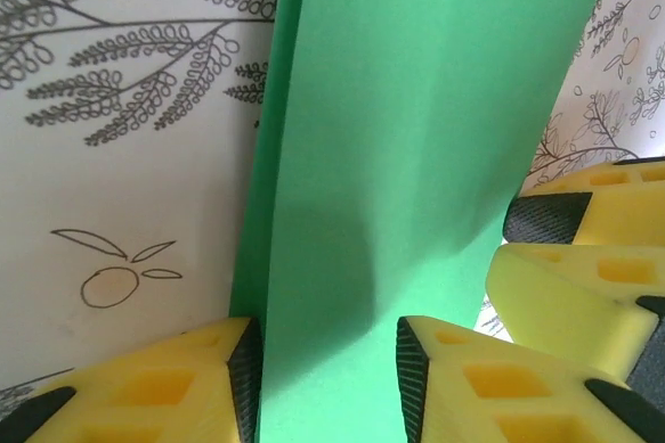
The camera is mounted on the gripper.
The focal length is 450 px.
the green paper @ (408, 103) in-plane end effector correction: right 1.6 cm; up 4.6 cm
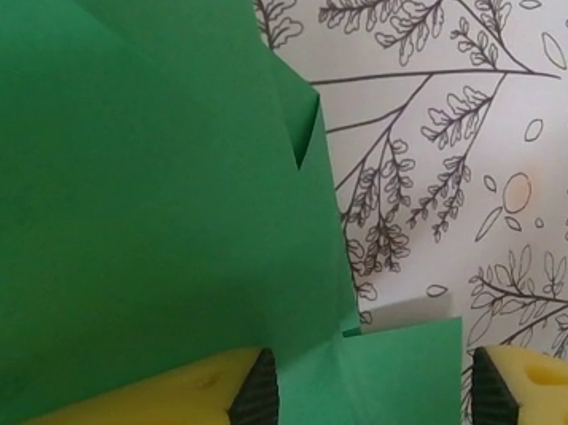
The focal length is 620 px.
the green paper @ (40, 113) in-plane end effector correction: left 3.8 cm; up 4.5 cm
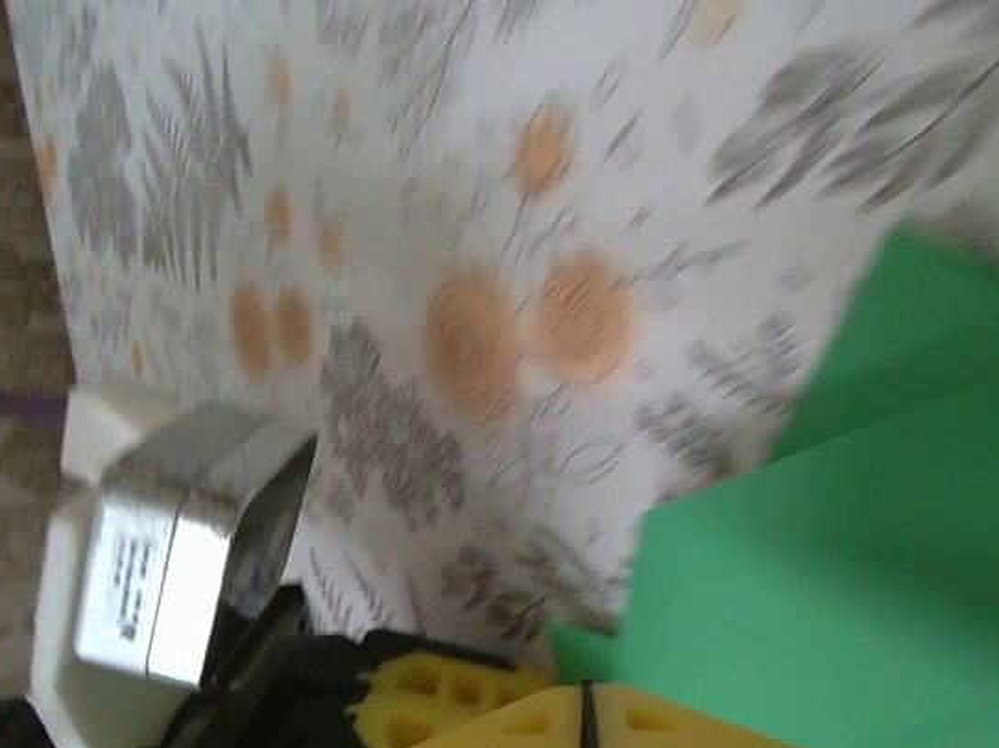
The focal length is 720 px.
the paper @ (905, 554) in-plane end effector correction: right 5.0 cm; up 0.8 cm
